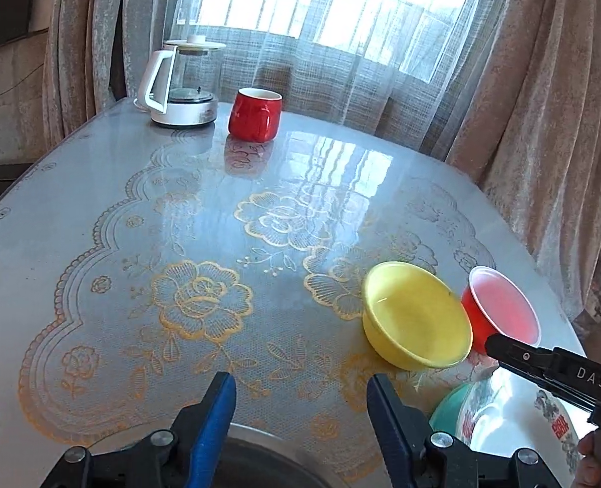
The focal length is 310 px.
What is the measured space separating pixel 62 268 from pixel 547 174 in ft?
3.906

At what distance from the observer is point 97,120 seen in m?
0.506

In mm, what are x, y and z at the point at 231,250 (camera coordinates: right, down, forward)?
(-70, 5, 306)

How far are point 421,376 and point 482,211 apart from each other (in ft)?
1.726

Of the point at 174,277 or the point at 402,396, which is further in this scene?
the point at 174,277

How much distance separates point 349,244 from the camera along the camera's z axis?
14.47 inches

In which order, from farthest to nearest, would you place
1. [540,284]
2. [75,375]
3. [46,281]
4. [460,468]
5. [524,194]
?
[524,194] > [540,284] > [46,281] > [75,375] > [460,468]

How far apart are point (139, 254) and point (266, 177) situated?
22.7cm

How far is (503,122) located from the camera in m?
0.814

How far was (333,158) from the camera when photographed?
1.849ft

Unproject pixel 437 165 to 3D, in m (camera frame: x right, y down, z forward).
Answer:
(0.375, -0.230, 0.776)

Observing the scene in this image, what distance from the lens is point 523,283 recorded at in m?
0.443

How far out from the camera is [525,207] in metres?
0.815

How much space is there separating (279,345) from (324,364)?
3.9cm

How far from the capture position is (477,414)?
0.177 metres

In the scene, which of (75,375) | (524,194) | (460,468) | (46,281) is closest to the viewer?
(460,468)

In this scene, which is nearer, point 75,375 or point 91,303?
point 75,375

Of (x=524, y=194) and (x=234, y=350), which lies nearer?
(x=234, y=350)

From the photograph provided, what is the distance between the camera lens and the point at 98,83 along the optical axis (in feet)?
2.254

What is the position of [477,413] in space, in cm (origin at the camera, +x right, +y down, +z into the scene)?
(13.6, 12.2, 17.8)

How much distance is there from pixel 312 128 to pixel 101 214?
50.7 cm

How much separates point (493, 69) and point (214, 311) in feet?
3.408

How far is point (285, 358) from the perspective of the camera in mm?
227
